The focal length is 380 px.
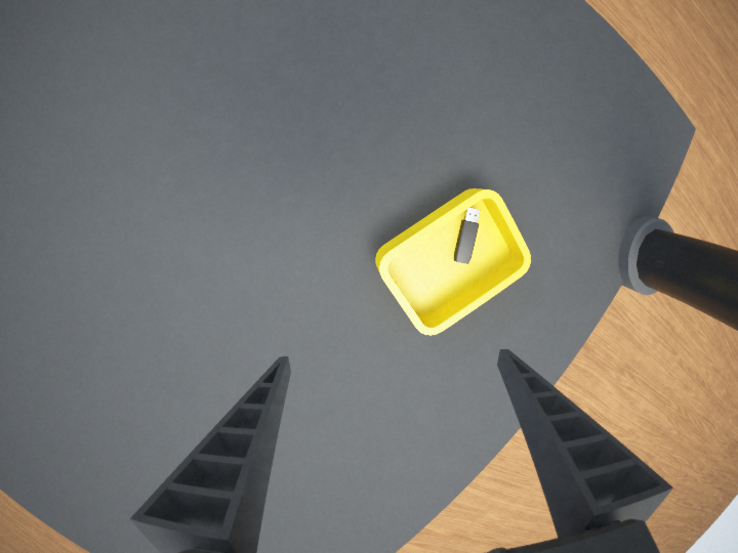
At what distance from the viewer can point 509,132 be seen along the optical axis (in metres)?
0.314

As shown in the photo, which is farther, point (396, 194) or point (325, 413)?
point (325, 413)

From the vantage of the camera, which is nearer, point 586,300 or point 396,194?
point 396,194

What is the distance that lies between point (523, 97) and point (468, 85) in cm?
5.6

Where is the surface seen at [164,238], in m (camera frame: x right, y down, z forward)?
(-0.189, -0.036, 0.312)

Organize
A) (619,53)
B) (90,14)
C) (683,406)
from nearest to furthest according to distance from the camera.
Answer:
(90,14) → (619,53) → (683,406)

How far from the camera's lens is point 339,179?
314 millimetres

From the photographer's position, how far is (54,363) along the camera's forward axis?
0.332 m

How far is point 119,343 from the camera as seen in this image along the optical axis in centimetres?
33.3

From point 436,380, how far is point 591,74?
0.362 metres

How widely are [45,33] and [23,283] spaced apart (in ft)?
0.936

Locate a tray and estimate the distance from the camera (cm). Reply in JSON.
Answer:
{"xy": [438, 269], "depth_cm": 33.8}

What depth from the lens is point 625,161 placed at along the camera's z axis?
1.081 ft

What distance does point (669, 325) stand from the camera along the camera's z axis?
126.6 cm

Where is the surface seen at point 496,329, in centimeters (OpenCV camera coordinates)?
(12.9, 5.3, 36.3)

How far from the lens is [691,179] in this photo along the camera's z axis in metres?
1.109

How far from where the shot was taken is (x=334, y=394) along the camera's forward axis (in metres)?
0.366

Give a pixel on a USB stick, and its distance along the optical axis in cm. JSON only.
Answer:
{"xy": [466, 237], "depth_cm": 32.4}

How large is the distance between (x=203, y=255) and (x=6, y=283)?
0.938 feet
